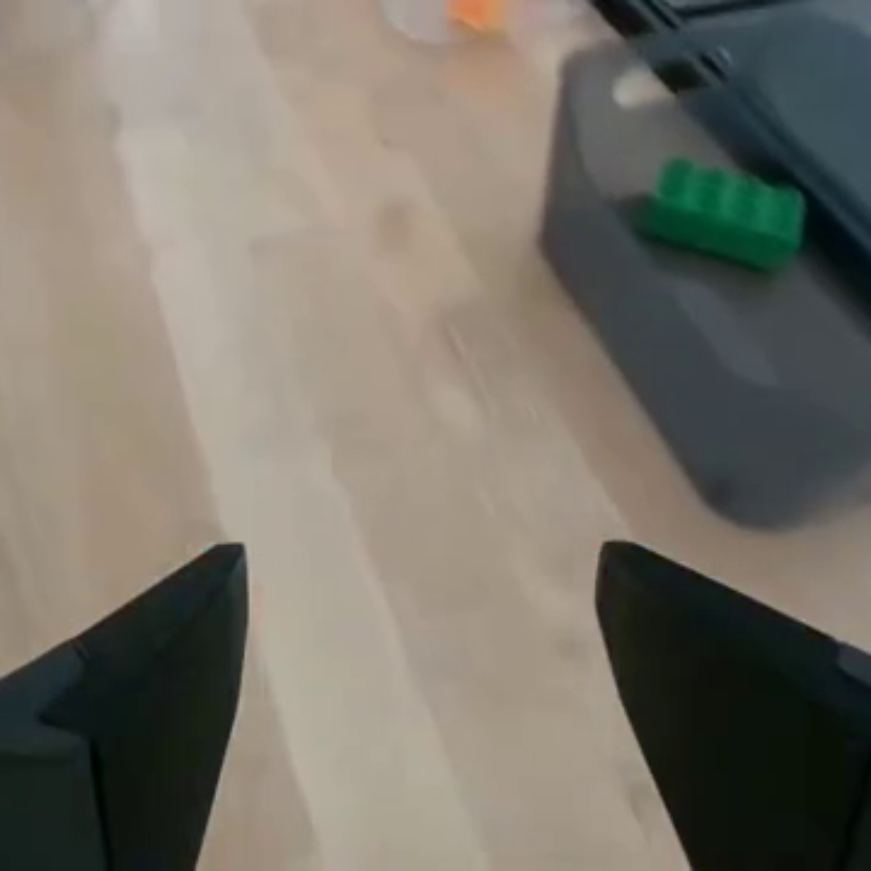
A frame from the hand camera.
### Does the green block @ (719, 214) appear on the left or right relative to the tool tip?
Right for the green block @ (719, 214).

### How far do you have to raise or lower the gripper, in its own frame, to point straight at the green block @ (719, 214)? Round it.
The gripper should go 3 cm up.

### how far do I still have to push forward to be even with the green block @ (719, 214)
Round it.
25 cm in the pointing direction.

